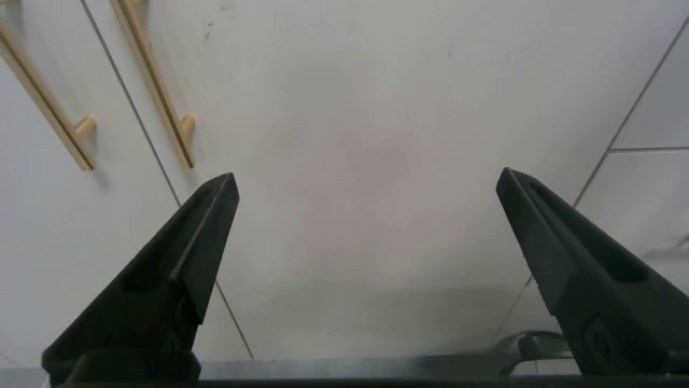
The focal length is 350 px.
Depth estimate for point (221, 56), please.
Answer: 9 inches.
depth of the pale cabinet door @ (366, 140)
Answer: 11 inches.
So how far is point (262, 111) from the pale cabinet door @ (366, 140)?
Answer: 3 inches.
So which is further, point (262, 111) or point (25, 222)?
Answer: Point (25, 222).
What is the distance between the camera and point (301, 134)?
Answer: 11 inches.
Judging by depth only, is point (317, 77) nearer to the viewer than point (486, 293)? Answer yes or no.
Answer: Yes.
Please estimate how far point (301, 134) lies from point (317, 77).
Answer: 2 inches.
